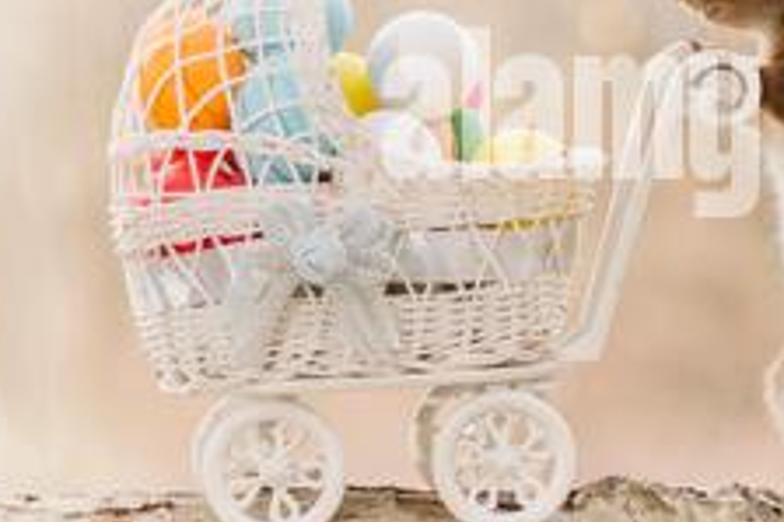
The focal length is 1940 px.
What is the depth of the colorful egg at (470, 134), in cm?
240.2
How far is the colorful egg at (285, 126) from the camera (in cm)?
227.0
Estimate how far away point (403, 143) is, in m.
2.299
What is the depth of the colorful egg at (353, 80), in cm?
238.9
